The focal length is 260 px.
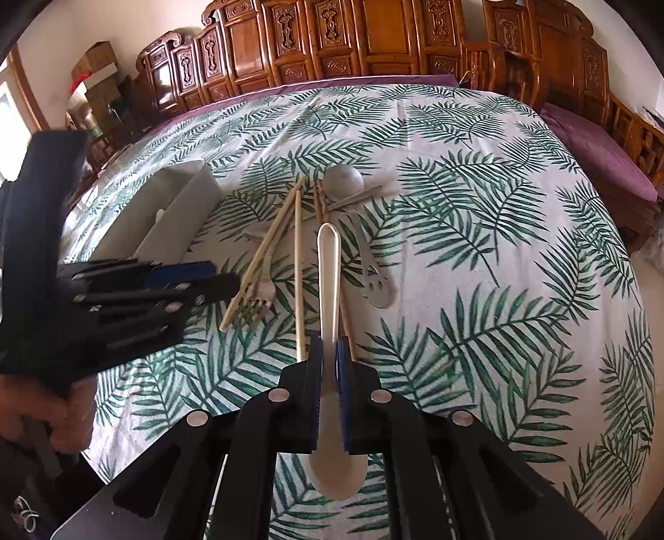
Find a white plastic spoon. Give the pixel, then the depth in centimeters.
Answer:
(329, 282), 14.5 centimeters

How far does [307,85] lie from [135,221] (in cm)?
101.0

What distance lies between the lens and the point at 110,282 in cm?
12.8

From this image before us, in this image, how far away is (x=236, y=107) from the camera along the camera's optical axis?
0.574m

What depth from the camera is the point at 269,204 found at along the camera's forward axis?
0.280 meters

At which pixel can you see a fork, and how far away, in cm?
(258, 299), 20.8 cm

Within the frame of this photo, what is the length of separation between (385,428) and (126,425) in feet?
0.787

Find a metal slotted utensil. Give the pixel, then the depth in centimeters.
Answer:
(375,282), 19.6 centimeters

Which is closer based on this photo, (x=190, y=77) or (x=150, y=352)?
(x=150, y=352)

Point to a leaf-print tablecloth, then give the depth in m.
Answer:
[480,257], 0.195 m

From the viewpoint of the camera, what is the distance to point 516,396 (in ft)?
0.419

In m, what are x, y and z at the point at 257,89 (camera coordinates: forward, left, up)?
(1.116, 0.393, 0.967)

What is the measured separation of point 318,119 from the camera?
405 millimetres

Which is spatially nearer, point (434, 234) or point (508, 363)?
point (508, 363)

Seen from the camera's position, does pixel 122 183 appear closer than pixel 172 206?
No

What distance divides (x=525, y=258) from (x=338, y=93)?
0.510m

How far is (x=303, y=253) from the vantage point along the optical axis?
22.8 centimetres

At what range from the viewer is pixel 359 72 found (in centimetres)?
95.3

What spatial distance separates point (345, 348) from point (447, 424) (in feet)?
0.184

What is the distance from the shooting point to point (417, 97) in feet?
1.382

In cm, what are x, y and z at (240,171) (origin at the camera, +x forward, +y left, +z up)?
(34.0, 13.0, 14.2)
